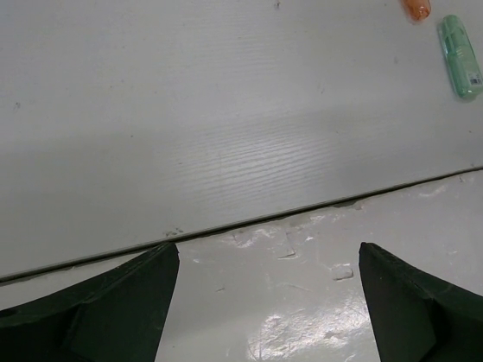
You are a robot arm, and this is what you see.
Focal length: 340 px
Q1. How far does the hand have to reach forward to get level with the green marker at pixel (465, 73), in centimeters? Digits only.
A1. 21.9

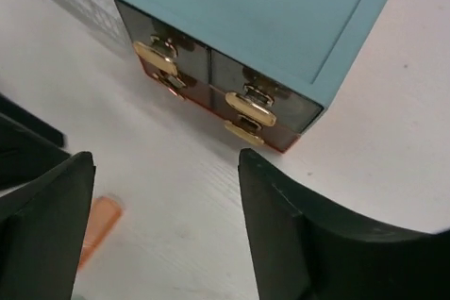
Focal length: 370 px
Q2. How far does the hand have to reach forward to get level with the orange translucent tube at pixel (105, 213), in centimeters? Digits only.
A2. 6.8

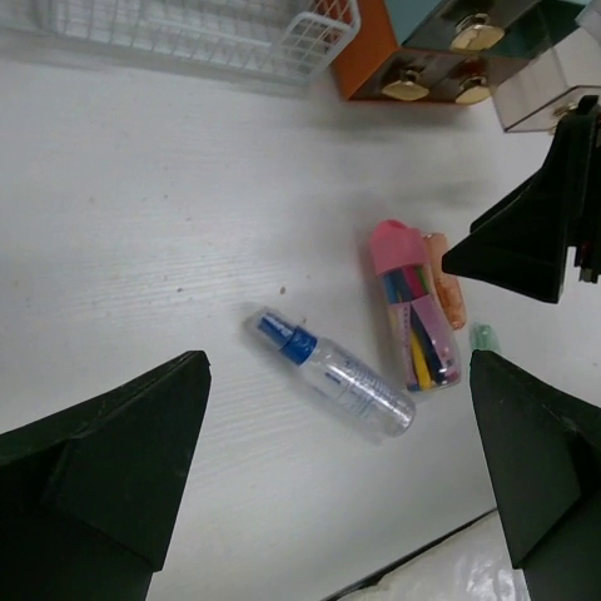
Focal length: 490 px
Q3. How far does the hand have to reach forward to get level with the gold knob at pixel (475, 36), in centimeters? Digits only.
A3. 27.6

